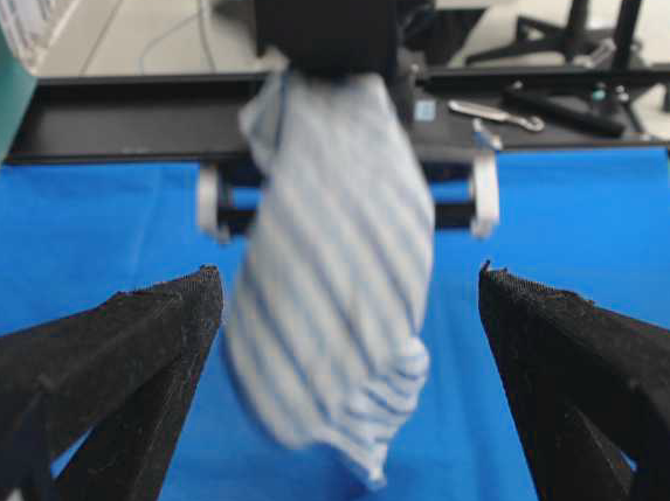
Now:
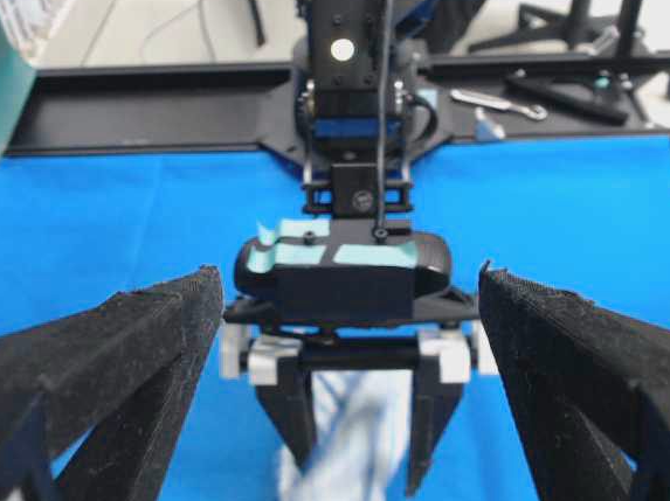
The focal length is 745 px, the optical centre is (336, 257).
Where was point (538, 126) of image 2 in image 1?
[535, 137]
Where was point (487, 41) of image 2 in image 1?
[485, 53]
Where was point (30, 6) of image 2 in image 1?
[31, 15]
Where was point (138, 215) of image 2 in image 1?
[138, 223]
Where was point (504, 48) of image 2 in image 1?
[502, 60]
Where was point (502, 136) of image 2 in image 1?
[499, 146]
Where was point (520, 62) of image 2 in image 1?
[518, 74]
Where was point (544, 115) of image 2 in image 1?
[541, 126]
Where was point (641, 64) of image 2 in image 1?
[637, 77]
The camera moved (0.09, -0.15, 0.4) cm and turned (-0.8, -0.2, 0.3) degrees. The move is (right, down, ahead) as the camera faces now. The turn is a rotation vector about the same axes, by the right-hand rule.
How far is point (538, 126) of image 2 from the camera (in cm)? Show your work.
Same point in image 1: (535, 137)
Lens distortion: small
Without the rotation = (535, 137) rotated by (0.8, 0.2, -0.3) degrees = (538, 125)
Shift in y = 125 - 126 = -1 px, too small to triangulate
Depth ~ 80.1 cm
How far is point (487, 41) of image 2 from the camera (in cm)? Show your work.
Same point in image 1: (485, 53)
Lens distortion: small
Without the rotation = (485, 53) rotated by (0.8, 0.2, -0.3) degrees = (487, 41)
Shift in x = 487 - 487 = 0 px, too small to triangulate
Depth ~ 234.2 cm
